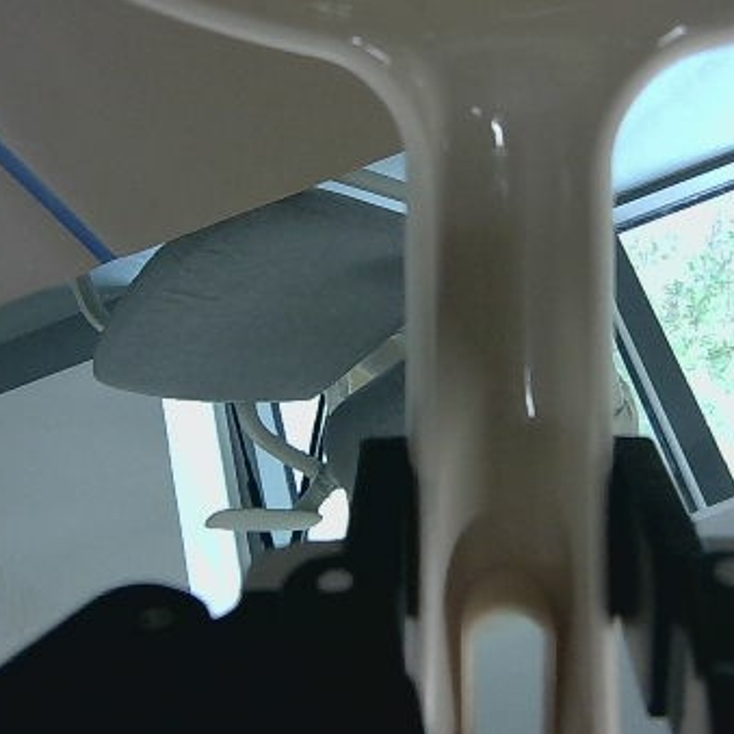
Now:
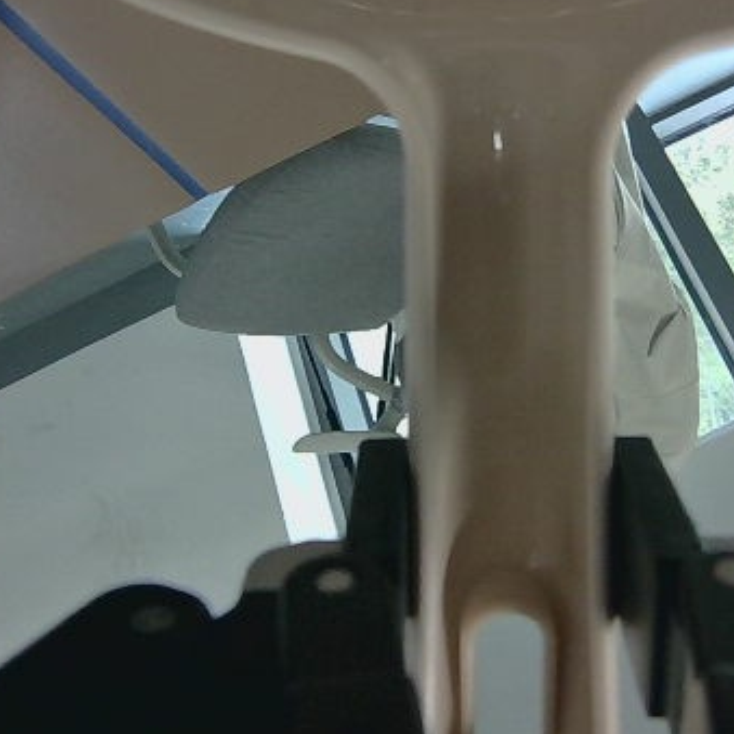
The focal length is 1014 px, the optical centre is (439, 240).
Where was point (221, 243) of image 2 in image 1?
[147, 301]
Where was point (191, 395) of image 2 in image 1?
[105, 456]
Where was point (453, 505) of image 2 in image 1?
moved
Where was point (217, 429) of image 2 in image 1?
[129, 495]
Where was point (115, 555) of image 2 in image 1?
[5, 625]
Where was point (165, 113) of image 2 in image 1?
[70, 164]
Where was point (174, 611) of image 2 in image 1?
on the gripper
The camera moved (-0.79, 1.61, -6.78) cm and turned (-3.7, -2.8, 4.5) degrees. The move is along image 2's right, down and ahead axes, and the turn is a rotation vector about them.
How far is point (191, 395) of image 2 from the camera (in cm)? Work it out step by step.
In image 1: (105, 456)
Lens distortion: small
Corrected for the turn = (105, 456) rotated by (3.7, 2.8, -4.5) degrees = (178, 409)
Disparity in y = 409 − 395 = 14 px
Pixels from centre = 409 − 240 = 169 px
Depth = (focal length × move down − pixels from centre × move ahead) ÷ disparity = (1014 × 1.61 − 169 × (-6.78)) ÷ 14 = (1632.54 − (-1145.82)) ÷ 14 = 2778.36 ÷ 14 = 198.5 cm
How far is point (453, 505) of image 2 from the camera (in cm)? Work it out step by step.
In image 1: it moved, so can't triangulate
Depth ≈ 15.0 cm
